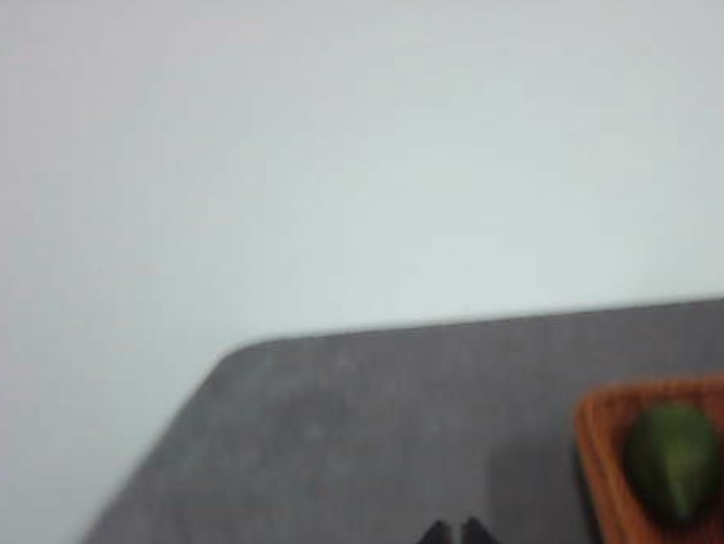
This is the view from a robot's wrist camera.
Is the green avocado too wide to fit in a gripper that opens to 2 cm? (Y/N)
Y
In which horizontal direction must the green avocado be translated to be centred in the frame?
left
